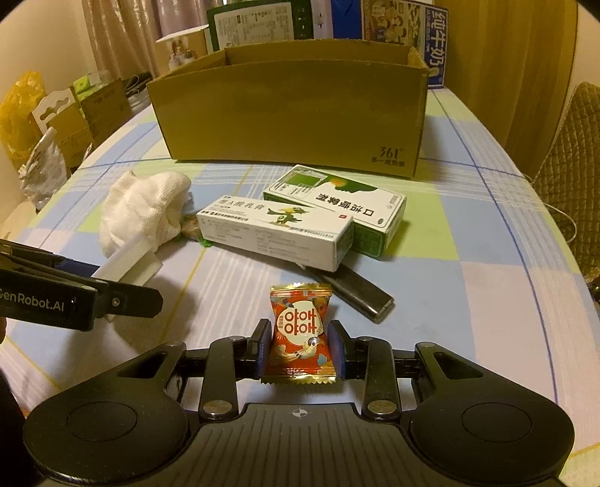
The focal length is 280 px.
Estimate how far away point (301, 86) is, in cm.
24.3
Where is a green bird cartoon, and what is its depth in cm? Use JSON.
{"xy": [287, 219], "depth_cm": 20.2}
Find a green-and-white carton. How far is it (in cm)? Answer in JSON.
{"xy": [338, 210], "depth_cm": 21.4}
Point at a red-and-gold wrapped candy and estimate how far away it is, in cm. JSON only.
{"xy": [299, 330], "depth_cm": 12.2}
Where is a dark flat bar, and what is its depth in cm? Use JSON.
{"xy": [353, 296], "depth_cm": 18.8}
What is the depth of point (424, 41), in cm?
43.2
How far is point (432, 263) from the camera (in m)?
0.21
